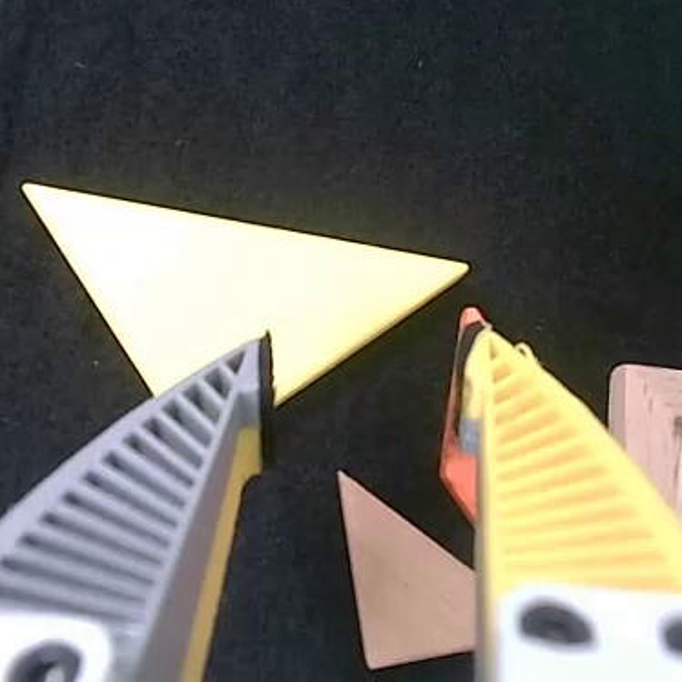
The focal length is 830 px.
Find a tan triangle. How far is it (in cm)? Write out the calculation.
Location: (407, 593)
Edges: (351, 572), (450, 556)
Apparent span = sqrt((450 - 351)^2 + (572 - 556)^2) = 100 px
Physical span: about 2.0 cm
Distance = focal length * physical span / apparent span = 830 * 2.0 / 100 = 16.6 cm
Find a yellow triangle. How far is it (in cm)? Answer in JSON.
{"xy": [228, 278], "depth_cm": 17.9}
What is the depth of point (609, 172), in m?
0.193
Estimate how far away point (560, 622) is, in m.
0.081
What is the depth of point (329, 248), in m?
0.182
